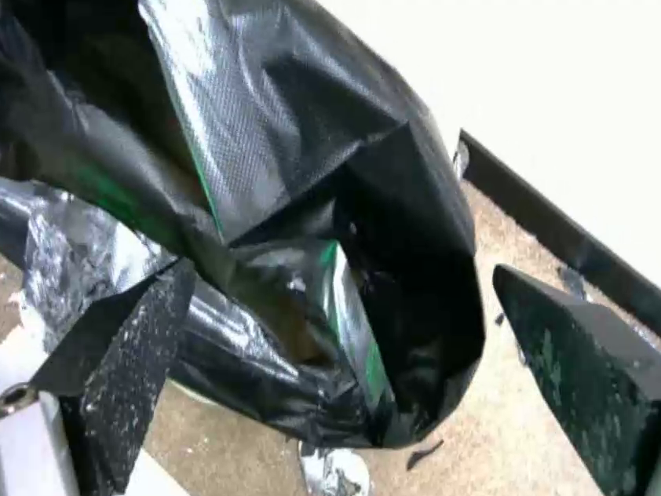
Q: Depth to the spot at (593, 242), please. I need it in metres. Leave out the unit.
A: 0.602
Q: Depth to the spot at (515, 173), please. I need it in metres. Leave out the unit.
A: 0.615
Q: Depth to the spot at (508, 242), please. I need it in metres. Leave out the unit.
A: 0.631
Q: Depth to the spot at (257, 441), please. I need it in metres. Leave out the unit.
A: 0.397
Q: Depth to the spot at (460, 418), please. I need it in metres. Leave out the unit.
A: 0.454
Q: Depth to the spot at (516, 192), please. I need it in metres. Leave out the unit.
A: 0.632
